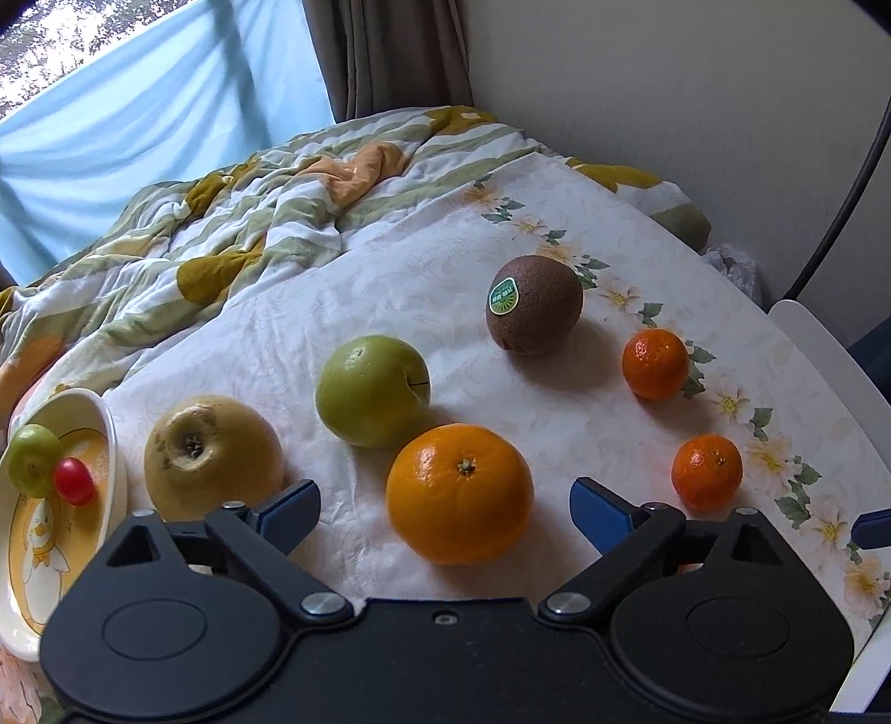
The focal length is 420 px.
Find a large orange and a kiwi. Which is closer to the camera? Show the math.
Large orange: at (458, 493), depth ≈ 14.0 cm
Kiwi: at (534, 305), depth ≈ 20.1 cm
Compare the depths: 14.0 < 20.1
Answer: large orange
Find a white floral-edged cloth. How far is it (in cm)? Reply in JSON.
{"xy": [390, 268], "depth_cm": 28.2}
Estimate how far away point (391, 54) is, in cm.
96.5
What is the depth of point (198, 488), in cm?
14.4
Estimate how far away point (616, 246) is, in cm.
26.7
